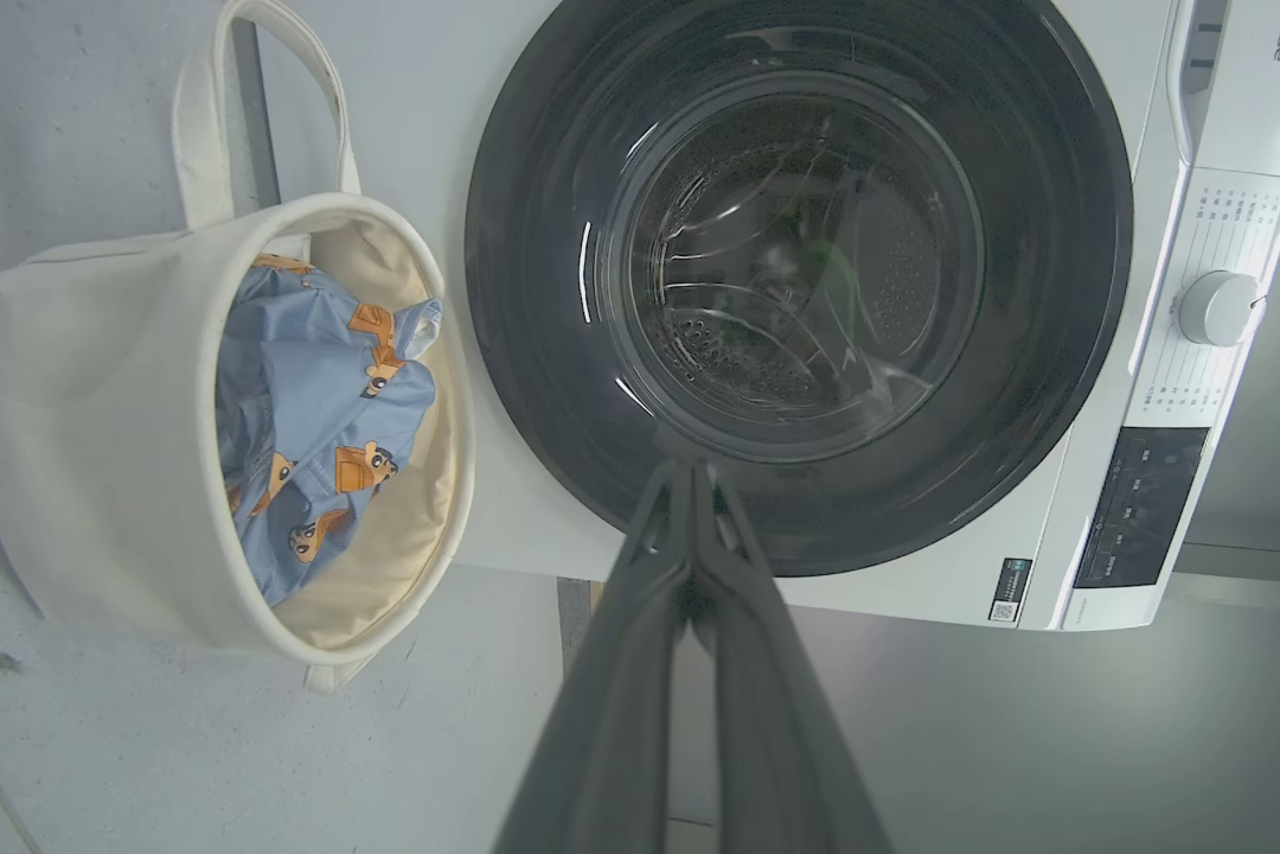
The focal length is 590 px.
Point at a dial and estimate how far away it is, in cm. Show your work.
Position in the image: (1223, 300)
Opposite edges: (1181, 301), (1260, 315)
Span in pixels = √((1260 - 1181)² + (315 - 301)²) = 80 px
Actual span ≈ 6.4 cm
Distance = focal length · actual span / span in pixels = 590 · 6.4 / 80 = 47.2 cm
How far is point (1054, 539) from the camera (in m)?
0.507
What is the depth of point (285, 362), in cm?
33.5
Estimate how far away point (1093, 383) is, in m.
0.434
